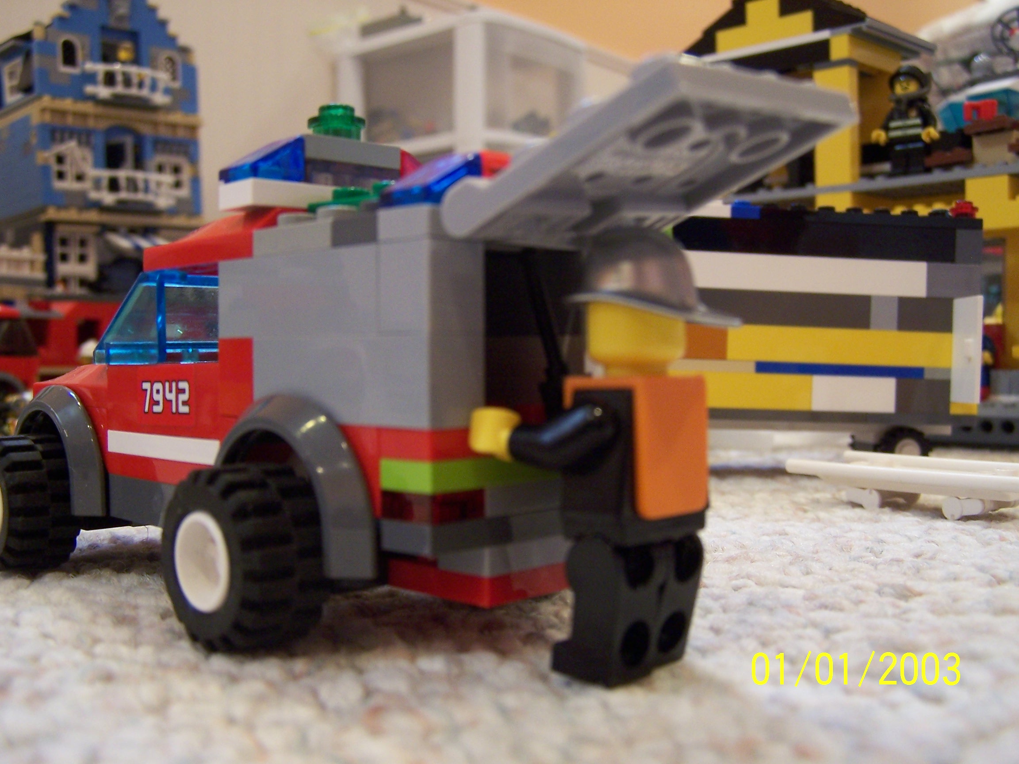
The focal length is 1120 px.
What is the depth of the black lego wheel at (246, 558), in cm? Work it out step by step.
Edge pixels: (244, 465), (244, 651)
Physical span ≈ 2.1 cm
Span in the image = 651 - 465 = 186 px
Distance from the camera = focal length × physical span / span in the image = 1120 × 2.1 / 186 = 12.6 cm
